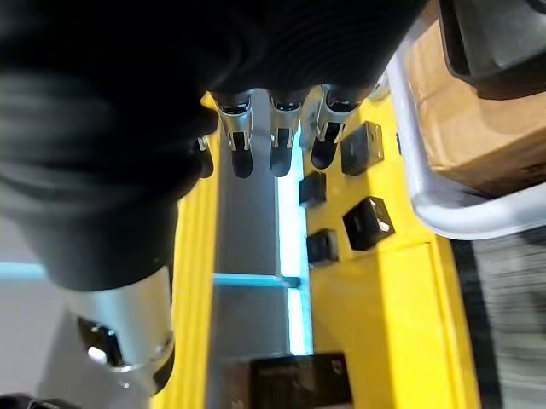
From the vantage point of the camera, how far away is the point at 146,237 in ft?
0.222

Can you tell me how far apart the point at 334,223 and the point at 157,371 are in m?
0.661

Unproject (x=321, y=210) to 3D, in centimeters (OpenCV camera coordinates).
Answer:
(16.9, -0.9, 78.4)

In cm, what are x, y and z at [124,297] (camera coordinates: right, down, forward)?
(-4.3, 2.6, 7.8)

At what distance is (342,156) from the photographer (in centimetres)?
71.0

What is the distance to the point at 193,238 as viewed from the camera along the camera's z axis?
0.406 meters

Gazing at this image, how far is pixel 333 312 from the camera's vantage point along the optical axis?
676 mm

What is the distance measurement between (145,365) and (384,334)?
1.847ft

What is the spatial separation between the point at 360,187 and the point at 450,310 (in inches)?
12.64

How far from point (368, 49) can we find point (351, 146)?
2.197 ft

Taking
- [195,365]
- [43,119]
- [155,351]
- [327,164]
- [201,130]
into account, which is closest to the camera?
[43,119]

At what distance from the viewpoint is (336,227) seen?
71.2 cm

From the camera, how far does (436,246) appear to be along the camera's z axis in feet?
1.635

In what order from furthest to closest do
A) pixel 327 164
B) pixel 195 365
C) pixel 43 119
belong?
1. pixel 195 365
2. pixel 327 164
3. pixel 43 119

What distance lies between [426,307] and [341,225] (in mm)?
278

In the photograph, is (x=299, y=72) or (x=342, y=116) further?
(x=342, y=116)

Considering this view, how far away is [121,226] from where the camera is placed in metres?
0.062

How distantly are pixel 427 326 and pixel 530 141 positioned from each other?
0.343 m

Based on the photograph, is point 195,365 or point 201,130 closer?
point 201,130

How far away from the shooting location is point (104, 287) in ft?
0.240

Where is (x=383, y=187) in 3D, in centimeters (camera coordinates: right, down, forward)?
(27.0, -6.0, 59.0)

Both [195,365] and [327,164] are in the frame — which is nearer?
[327,164]

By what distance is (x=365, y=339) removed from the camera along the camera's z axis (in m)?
0.573
